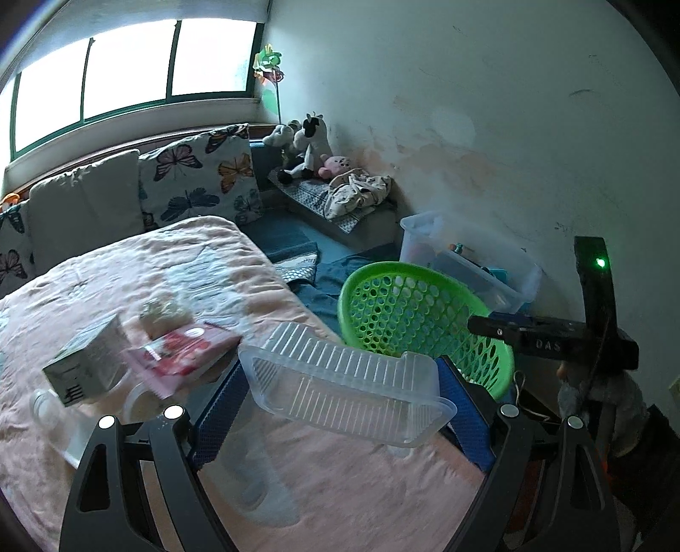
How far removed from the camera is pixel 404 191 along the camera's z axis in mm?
1033

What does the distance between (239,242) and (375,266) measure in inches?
9.34

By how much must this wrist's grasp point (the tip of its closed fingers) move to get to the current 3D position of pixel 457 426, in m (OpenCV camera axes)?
(0.046, 0.018, -0.048)

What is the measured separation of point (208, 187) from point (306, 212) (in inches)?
18.92

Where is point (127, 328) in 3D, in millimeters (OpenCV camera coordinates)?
(-263, 49, 245)

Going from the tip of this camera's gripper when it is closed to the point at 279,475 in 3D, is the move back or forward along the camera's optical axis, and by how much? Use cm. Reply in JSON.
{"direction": "forward", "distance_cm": 3.8}

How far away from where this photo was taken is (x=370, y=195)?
0.967 metres

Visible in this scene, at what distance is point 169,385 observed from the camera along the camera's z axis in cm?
15.4

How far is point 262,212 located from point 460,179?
921 millimetres

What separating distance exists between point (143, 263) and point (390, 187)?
978mm

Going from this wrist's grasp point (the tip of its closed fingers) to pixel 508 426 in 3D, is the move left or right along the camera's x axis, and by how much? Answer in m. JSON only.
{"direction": "right", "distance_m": 0.052}

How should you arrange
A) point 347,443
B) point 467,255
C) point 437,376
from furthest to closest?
point 467,255 > point 347,443 > point 437,376

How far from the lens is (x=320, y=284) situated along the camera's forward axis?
0.845m

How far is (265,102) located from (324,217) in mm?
1006

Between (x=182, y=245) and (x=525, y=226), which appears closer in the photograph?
(x=182, y=245)

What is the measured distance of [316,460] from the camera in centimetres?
18.4

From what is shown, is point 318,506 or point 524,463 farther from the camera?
point 318,506

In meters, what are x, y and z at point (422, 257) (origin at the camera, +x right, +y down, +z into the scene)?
(0.240, -0.090, 0.724)

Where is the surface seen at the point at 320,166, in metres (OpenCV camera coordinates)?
(-0.089, -0.584, 1.148)

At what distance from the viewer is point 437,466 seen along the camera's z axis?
0.610 ft

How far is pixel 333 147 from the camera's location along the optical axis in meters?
1.228

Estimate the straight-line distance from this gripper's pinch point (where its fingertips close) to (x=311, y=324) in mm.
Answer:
179

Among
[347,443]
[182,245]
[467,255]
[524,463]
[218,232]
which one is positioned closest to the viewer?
[524,463]

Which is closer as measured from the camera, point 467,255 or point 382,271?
point 382,271

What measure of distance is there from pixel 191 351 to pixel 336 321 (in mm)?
547

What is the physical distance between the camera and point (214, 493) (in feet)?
0.467

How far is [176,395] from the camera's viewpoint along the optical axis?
0.153 metres
